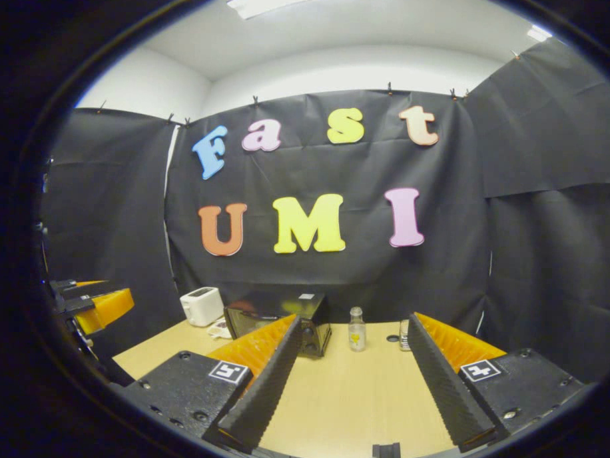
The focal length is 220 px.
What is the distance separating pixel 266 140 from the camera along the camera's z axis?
114.4cm

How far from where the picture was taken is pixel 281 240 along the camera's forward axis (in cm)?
107.3

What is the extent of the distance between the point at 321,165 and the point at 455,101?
3.281 feet

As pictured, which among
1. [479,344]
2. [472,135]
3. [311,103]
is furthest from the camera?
[311,103]

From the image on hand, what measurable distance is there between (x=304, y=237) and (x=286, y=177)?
0.371 m

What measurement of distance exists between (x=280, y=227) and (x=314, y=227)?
17.6cm

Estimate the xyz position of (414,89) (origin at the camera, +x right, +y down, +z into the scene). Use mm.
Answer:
(635, -1061, 968)

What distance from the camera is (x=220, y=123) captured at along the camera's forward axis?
113.1 cm

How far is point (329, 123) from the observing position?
3.571ft

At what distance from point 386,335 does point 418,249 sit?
1.537 feet

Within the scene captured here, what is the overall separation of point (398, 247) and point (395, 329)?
1.391 feet

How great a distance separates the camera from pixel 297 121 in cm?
111.8

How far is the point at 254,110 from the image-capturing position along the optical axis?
3.848 feet

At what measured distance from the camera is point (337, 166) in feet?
3.429

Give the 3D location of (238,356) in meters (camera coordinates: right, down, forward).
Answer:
(-0.039, 0.073, 0.089)

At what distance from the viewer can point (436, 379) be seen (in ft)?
0.206

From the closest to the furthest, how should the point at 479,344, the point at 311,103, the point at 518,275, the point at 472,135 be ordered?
the point at 479,344
the point at 518,275
the point at 472,135
the point at 311,103

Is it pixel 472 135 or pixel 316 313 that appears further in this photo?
pixel 472 135

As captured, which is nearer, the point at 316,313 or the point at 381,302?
the point at 316,313

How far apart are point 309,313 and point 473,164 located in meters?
1.121

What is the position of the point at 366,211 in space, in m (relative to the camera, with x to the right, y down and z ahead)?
(0.286, -0.097, 0.970)

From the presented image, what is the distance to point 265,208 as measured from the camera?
109.4 cm
